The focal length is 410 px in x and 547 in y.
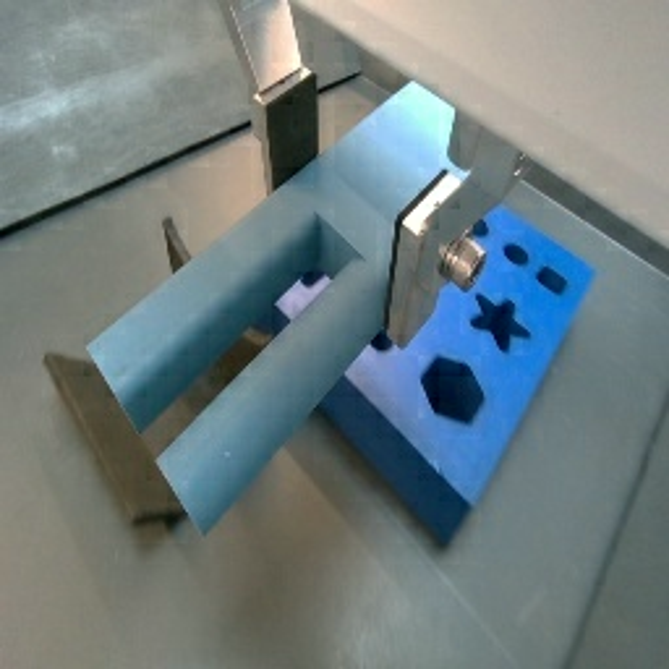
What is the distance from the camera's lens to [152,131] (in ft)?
1.491

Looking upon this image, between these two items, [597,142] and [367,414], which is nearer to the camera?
[597,142]

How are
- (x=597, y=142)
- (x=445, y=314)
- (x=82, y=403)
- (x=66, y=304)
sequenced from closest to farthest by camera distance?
(x=597, y=142) → (x=82, y=403) → (x=445, y=314) → (x=66, y=304)

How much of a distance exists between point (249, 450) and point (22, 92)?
17.34 inches

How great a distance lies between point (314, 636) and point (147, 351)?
0.181m

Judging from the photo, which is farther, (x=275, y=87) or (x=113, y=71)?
(x=113, y=71)

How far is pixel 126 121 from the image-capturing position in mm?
440

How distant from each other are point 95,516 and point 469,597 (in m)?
0.240

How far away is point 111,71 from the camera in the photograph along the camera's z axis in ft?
1.426

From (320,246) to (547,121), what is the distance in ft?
0.297

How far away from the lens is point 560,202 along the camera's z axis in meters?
0.493

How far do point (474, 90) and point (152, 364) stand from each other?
9.6 cm

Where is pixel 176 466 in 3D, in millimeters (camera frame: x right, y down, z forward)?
(-39, 26, 104)

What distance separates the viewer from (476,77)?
2.79 inches

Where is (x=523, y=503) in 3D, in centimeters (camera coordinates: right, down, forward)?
(14.1, 9.1, 29.0)

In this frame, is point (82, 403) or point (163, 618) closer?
point (163, 618)

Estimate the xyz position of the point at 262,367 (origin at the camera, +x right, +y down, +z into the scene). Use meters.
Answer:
(-0.018, 0.007, 0.116)

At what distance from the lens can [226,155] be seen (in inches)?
19.17

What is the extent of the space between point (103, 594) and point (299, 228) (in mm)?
210

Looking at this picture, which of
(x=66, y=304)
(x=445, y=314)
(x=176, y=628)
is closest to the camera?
(x=176, y=628)

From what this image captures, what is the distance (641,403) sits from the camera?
34.7 cm

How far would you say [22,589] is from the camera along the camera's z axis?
0.768 ft

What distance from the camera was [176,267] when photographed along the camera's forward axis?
0.314m
